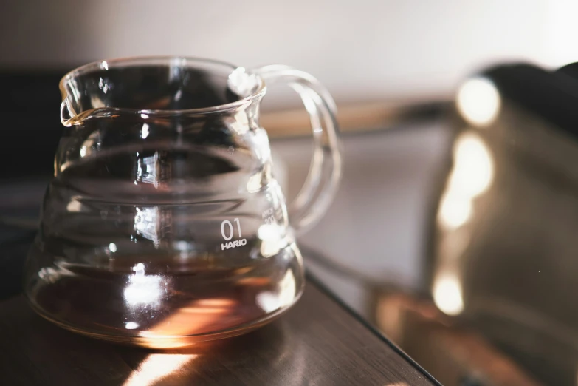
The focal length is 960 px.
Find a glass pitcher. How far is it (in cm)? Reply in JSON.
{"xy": [173, 203], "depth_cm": 35.2}
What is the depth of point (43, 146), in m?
0.616
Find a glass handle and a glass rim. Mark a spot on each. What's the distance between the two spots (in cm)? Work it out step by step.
Glass handle: pixel (321, 140), depth ~ 43.8 cm
Glass rim: pixel (160, 61), depth ~ 39.8 cm
Difference across the image ~ 7.5 cm
Depth difference = 43.8 - 39.8 = 4.0 cm
Total distance = sqrt(difference across the image**2 + depth difference**2) = sqrt(7.5**2 + 4.0**2) = 8.5 cm
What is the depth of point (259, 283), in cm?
35.9
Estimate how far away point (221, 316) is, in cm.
34.4
